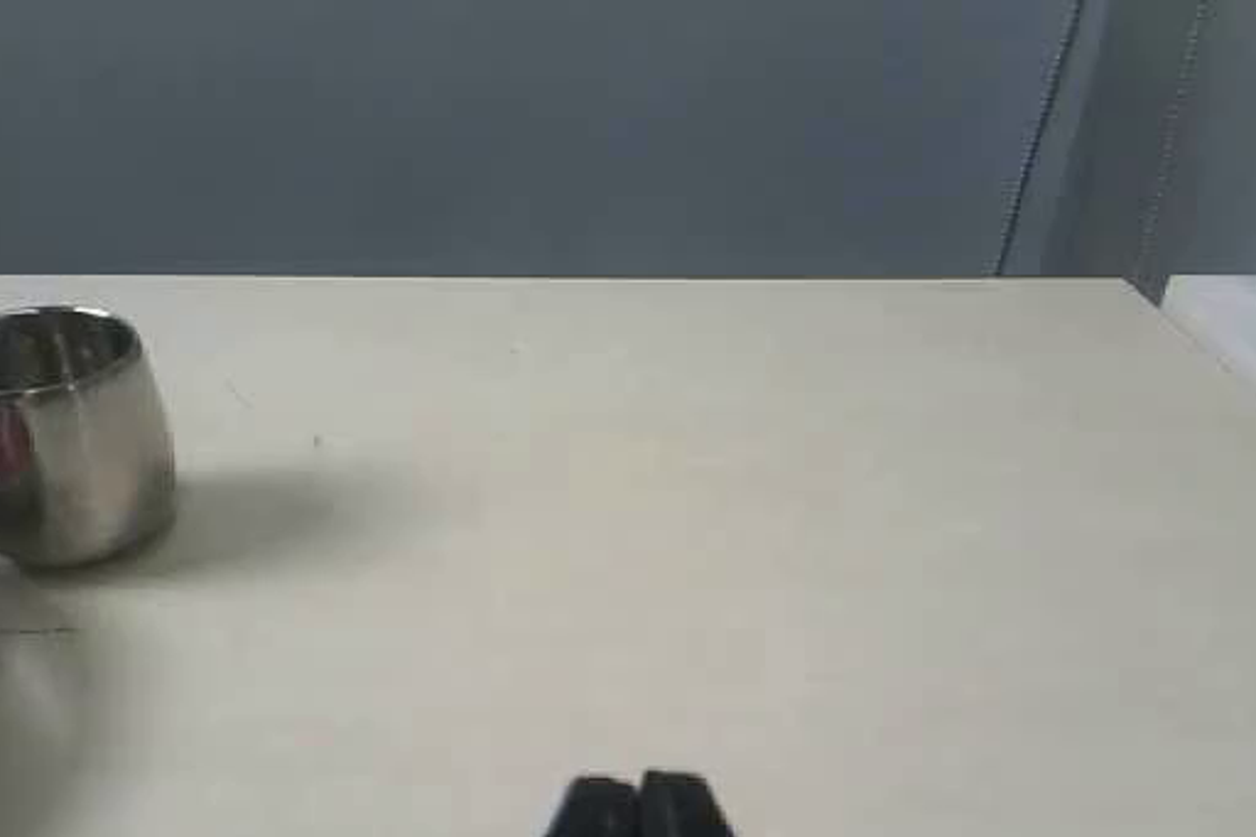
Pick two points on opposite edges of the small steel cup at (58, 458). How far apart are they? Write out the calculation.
Physical span ≈ 9.4 cm
Opposite edges: (26, 309), (81, 566)
Span in the image = sqrt((81 - 26)^2 + (566 - 309)^2) = 263 px
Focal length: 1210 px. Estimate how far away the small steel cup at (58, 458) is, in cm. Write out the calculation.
Distance from the camera = focal length * physical span / span in the image = 1210 * 9.4 / 263 = 43.2 cm
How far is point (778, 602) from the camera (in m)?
0.43
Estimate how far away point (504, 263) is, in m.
0.84
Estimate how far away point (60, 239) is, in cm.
78.6
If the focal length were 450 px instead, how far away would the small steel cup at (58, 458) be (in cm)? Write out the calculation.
Distance from the camera = focal length * physical span / span in the image = 450 * 9.4 / 263 = 16.1 cm
